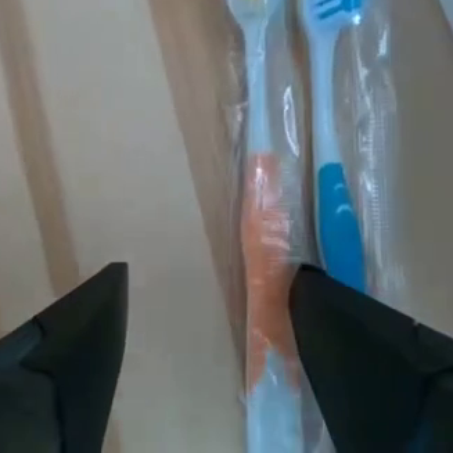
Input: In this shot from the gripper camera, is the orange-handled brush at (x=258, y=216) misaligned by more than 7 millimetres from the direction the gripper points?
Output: yes
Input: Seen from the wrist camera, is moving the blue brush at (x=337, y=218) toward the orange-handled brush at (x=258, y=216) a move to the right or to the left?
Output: left
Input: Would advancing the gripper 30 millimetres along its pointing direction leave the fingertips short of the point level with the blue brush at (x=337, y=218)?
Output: no
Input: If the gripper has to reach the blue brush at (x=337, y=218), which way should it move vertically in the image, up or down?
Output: up
